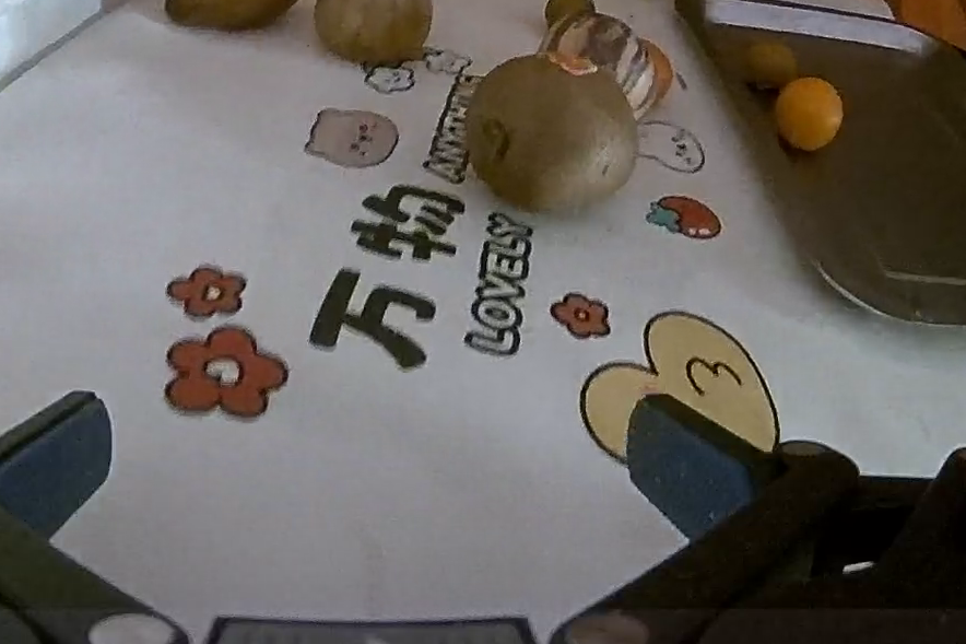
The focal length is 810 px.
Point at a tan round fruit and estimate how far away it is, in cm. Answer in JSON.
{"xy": [376, 10], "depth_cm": 33.5}
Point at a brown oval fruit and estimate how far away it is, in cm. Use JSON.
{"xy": [553, 133], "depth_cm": 24.8}
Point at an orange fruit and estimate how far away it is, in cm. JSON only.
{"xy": [808, 109], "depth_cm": 33.0}
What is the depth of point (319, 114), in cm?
31.3
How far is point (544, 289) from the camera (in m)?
0.245
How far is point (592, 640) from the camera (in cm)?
5.9
